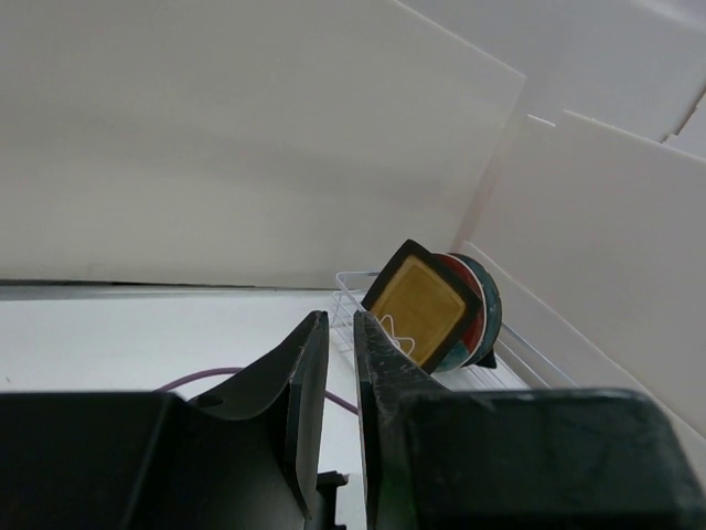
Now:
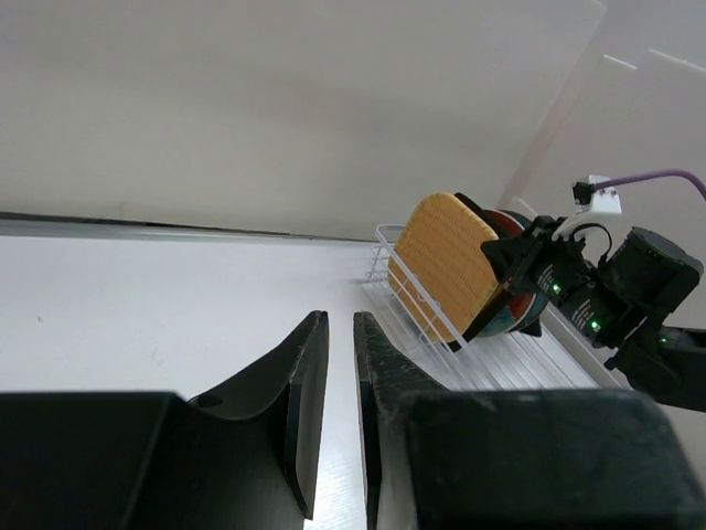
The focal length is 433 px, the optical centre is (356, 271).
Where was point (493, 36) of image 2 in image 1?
[430, 102]
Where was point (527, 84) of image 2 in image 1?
[465, 141]
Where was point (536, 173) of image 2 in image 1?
[482, 219]
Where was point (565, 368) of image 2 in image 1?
hidden
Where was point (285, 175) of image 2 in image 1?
[248, 231]
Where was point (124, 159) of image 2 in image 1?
[93, 223]
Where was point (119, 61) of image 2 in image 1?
[91, 135]
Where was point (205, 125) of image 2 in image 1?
[171, 189]
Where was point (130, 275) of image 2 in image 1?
[99, 333]
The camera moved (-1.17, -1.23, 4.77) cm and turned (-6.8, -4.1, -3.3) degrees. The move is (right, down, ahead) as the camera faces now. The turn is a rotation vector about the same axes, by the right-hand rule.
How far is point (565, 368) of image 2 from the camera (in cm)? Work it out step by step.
Same point in image 1: hidden, so can't triangulate
Depth ≈ 82.3 cm
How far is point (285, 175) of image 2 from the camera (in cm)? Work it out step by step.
Same point in image 1: (248, 231)
Lens distortion: small
Without the rotation = (248, 231) rotated by (6.8, 4.1, 3.3) degrees = (283, 174)
Parallax in x = 283 − 285 = -2 px, too small to triangulate
Depth ≈ 74.3 cm
